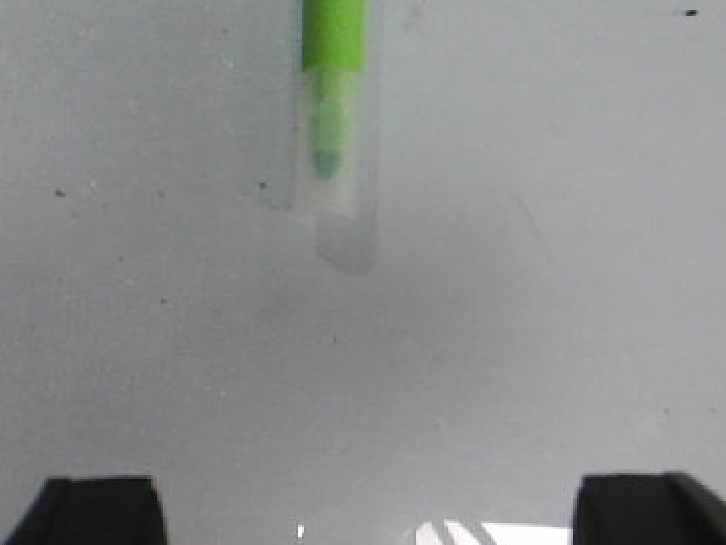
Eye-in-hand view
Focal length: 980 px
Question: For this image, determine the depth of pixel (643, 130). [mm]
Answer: About 253 mm.

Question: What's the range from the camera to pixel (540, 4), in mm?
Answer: About 255 mm.

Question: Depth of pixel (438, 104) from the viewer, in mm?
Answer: About 252 mm.

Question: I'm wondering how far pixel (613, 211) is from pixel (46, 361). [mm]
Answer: About 148 mm.

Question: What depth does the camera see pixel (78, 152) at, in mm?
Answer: About 249 mm.

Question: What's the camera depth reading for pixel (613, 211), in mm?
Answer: About 251 mm.

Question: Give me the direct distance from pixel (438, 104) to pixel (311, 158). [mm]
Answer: About 35 mm.

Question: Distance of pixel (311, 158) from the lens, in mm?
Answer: About 250 mm.

